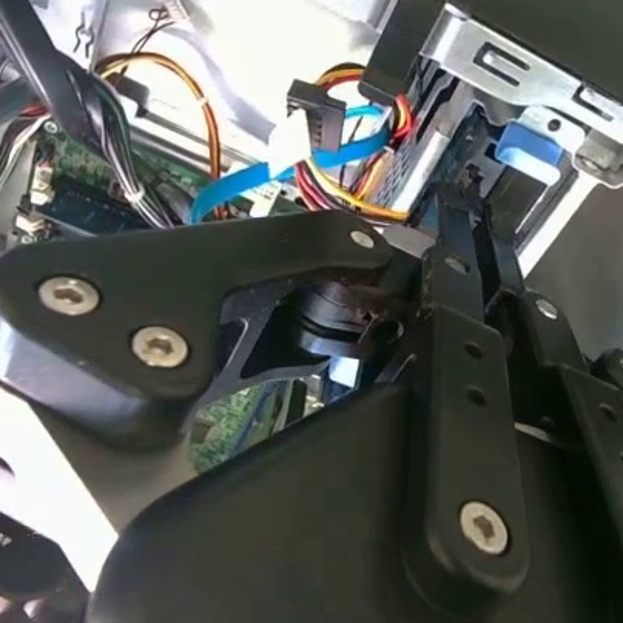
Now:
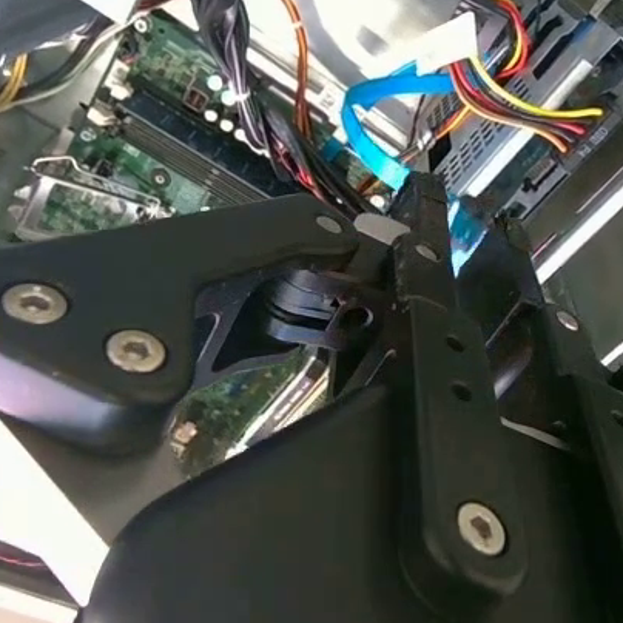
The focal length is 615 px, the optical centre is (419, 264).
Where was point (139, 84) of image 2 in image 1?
[64, 184]
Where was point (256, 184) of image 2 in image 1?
hidden
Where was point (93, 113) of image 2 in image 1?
[21, 221]
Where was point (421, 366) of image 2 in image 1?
on the gripper
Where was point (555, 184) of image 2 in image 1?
hidden
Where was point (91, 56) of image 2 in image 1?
[12, 162]
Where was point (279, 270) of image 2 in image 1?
on the gripper
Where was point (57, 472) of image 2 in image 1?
on the gripper
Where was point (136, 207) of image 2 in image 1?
hidden
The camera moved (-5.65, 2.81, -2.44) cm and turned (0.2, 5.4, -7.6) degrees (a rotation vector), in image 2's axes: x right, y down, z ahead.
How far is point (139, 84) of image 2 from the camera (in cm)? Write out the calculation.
Same point in image 1: (64, 184)
Lens distortion: small
Without the rotation = (64, 184) rotated by (-0.2, -5.4, 7.6) degrees = (-3, 128)
Parallax in x = -3 - 139 = -142 px
Pixels from centre = -3 - 419 = -422 px
Depth = (focal length · move right - pixels from centre · move ahead) / parallax = (615 · (-5.65) - (-422) · (-2.44)) / (-142) = (-3474.75 - 1029.68) / (-142) = -4504.43 / (-142) = 31.7 cm
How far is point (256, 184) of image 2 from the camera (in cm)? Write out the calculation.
Same point in image 1: hidden, so can't triangulate
Depth ≈ 32.7 cm
